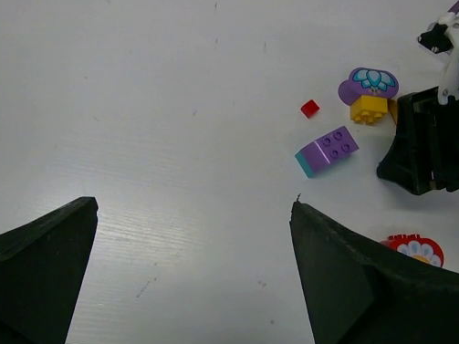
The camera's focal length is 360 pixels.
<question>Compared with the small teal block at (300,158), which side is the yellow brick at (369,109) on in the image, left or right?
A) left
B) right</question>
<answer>B</answer>
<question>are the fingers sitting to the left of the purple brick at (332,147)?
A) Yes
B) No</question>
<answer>A</answer>
